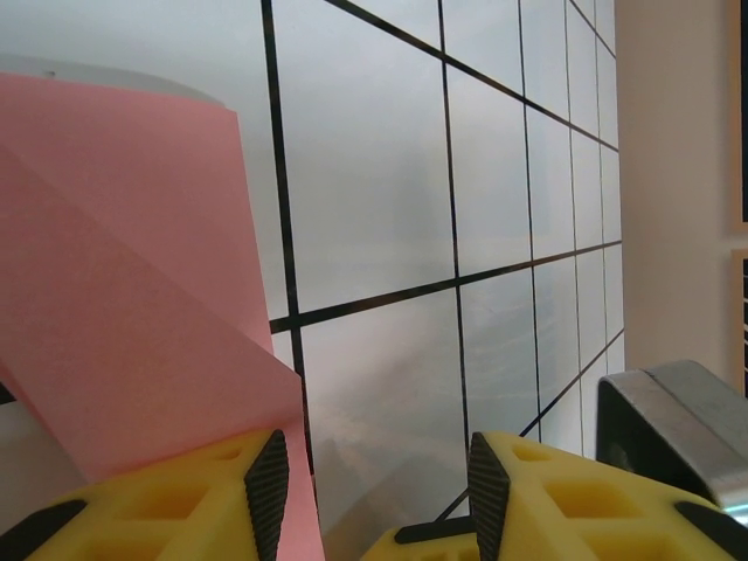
Q1. Work out how much the end effector should move sideways and vertically to point at the paper at (136, 341).
A1. Shift it 4.6 centimeters to the left and 2.4 centimeters up.

Q2. Give me the depth of the paper at (136, 341).
A2. Around 8.6 centimeters.

